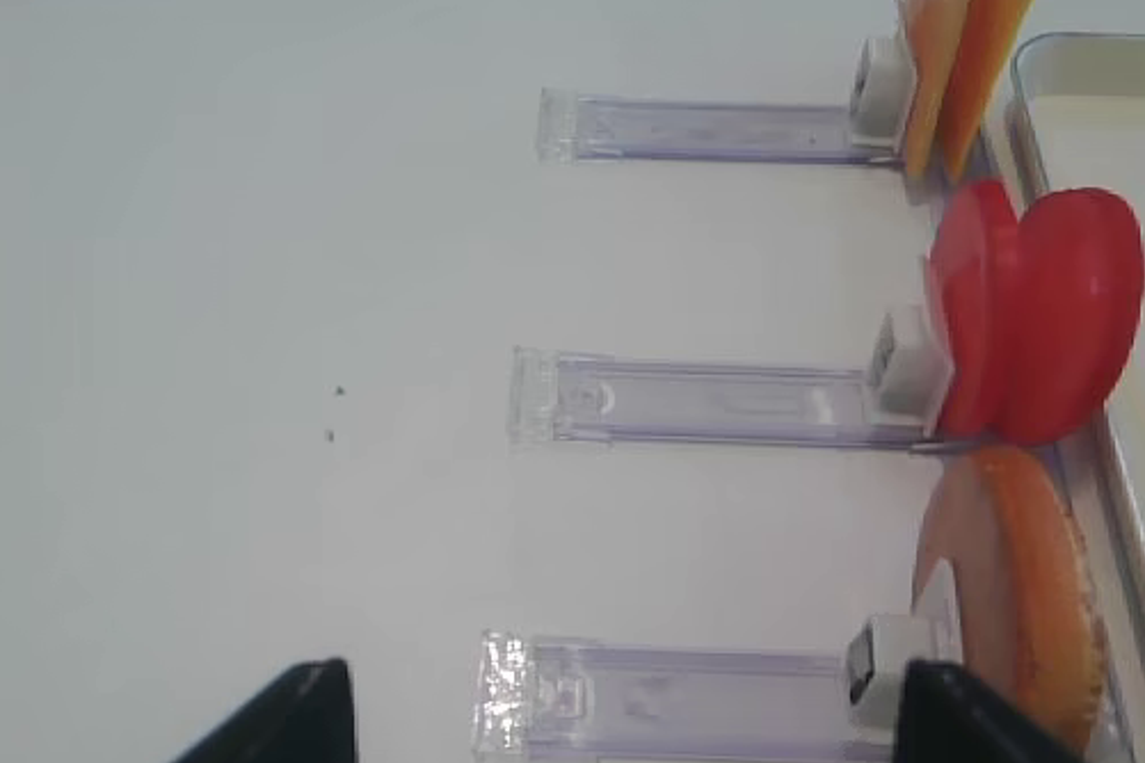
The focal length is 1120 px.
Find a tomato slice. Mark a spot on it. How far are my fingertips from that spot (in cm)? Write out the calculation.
Where the fingertips would meet: at (627, 705), depth ~ 12.1 cm
Tomato slice: at (977, 245), depth ~ 34.0 cm
Ahead = object depth - fingertip depth = 34.0 - 12.1 = 21.9 cm
Right of the fingertips ~ 10.8 cm
Down from the fingertips ~ -8.9 cm
Total distance = sqrt(ahead**2 + right**2 + down**2) = sqrt(21.9**2 + 10.8**2 + (-8.9)**2) = 26.0 cm
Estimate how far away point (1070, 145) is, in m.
0.48
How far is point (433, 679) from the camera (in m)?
0.34
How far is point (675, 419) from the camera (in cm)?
39.3
